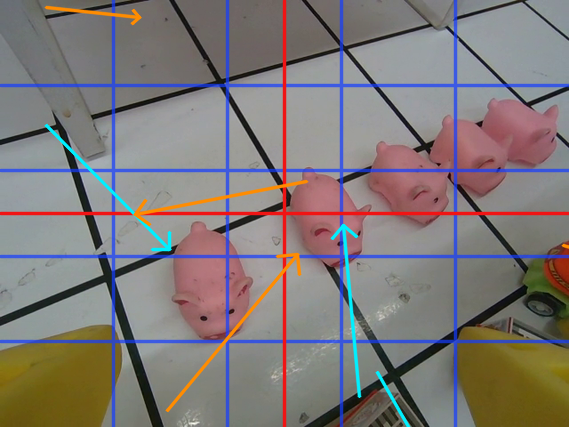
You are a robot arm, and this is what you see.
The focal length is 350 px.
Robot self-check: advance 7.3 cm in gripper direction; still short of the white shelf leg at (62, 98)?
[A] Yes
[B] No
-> [A] Yes
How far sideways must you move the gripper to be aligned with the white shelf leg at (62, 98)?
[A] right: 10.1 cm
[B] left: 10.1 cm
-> [B] left: 10.1 cm
